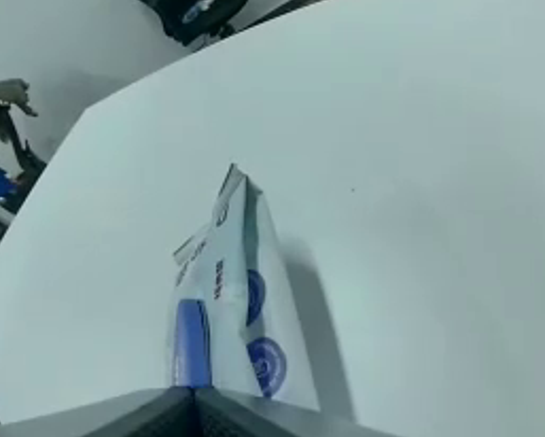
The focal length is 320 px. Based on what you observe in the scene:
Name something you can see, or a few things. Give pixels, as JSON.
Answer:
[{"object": "blue lid", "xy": [191, 338]}]

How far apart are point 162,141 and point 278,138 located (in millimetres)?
183

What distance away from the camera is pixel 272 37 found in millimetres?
406

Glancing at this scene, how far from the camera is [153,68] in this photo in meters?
2.322

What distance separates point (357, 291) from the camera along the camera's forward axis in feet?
0.604

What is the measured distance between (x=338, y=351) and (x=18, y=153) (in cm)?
257.2

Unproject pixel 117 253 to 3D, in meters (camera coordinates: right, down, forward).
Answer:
(-0.160, 0.037, 0.305)

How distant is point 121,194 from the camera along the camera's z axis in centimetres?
36.8

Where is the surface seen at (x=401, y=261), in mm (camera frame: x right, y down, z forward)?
(74, 24, 182)

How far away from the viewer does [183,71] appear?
19.33 inches

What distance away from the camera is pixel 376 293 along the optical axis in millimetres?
178

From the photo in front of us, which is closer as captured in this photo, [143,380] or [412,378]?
[412,378]

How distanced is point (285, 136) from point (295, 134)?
0.010 meters

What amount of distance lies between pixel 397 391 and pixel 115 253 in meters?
0.281

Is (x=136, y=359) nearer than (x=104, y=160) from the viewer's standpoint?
Yes

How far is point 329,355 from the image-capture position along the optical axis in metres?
0.171

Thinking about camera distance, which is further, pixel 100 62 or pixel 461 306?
pixel 100 62

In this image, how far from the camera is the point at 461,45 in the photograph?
0.810 ft
